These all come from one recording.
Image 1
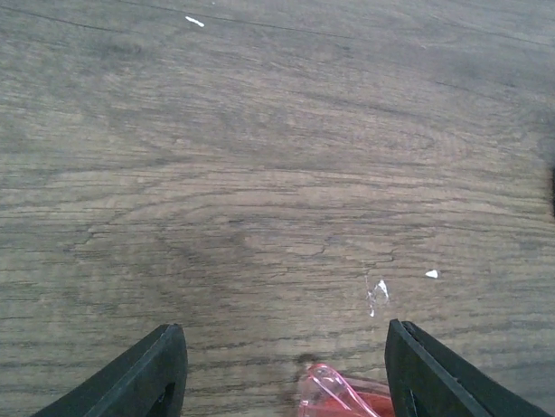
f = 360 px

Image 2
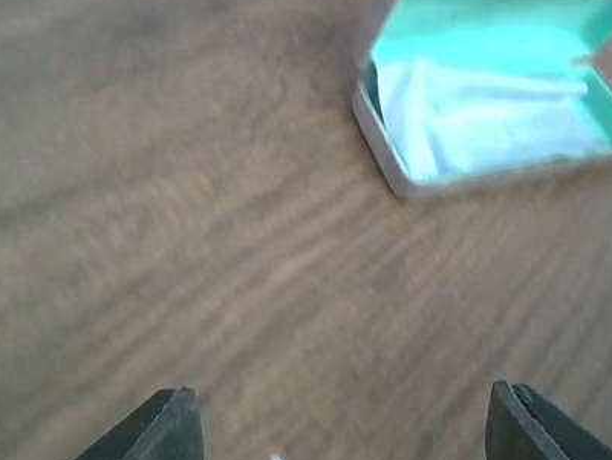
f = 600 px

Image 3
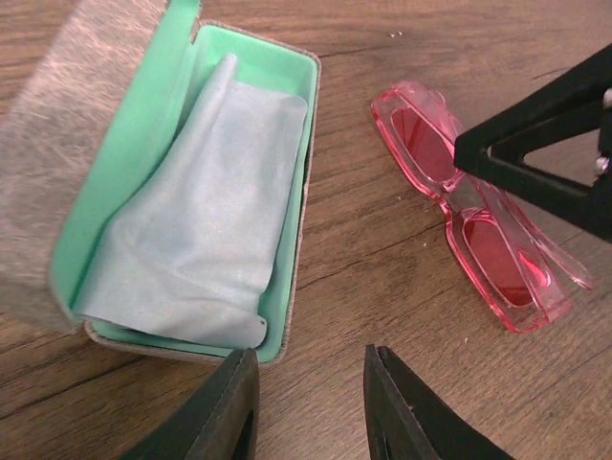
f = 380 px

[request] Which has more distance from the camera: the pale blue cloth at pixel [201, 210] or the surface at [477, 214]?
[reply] surface at [477, 214]
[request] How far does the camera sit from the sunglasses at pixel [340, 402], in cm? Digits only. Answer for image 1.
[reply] 17.1
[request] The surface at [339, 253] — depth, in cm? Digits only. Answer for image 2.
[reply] 25.1
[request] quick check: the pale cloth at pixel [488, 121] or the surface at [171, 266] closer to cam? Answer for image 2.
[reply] surface at [171, 266]
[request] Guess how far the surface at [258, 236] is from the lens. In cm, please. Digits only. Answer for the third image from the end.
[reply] 20.1
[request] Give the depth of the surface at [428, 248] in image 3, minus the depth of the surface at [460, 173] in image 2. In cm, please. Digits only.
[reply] -8.1
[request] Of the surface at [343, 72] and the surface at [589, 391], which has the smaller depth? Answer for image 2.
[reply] surface at [589, 391]
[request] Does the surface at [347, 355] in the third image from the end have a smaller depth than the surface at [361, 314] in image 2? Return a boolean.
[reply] True
